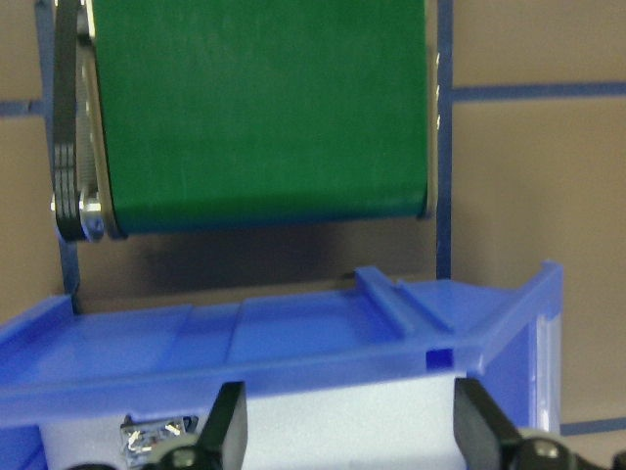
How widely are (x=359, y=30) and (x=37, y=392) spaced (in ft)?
0.652

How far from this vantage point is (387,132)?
220mm

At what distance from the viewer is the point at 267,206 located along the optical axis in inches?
8.64

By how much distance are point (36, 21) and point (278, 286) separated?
0.696 ft

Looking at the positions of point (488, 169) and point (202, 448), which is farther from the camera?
point (488, 169)

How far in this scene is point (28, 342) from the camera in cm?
23.4

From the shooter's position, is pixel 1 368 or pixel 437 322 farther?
pixel 1 368

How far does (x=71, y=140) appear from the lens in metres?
0.214

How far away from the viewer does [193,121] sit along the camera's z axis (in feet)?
0.691

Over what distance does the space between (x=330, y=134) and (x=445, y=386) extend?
0.593ft

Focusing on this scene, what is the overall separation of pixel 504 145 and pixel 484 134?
0.015m

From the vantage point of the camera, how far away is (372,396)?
0.290m

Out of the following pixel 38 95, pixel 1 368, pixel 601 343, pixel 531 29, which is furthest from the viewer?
pixel 601 343

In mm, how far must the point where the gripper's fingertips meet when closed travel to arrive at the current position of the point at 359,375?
9

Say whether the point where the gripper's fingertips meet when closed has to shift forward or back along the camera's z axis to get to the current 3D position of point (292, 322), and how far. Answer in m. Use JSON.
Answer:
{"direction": "forward", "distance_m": 0.073}

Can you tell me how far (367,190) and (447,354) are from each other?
0.296ft

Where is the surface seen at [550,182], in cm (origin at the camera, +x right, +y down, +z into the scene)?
(15.7, -3.5, 30.4)

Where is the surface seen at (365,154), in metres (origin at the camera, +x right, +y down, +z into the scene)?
(0.024, -0.039, 0.220)

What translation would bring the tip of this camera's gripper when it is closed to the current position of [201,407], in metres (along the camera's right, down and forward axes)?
(-0.052, 0.004, 0.001)

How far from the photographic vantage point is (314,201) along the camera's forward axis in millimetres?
221

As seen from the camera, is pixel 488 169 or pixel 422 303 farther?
pixel 488 169

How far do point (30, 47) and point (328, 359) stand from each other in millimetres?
252

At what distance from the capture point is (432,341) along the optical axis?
0.544 ft

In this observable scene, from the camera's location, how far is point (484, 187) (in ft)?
0.985

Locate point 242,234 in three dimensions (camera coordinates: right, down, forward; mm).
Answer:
(-46, 0, 289)

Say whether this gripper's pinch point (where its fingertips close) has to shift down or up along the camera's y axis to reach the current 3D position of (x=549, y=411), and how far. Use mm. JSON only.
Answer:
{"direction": "down", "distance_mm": 40}

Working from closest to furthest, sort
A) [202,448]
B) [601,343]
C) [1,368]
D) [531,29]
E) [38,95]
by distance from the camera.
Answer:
[202,448], [1,368], [38,95], [531,29], [601,343]
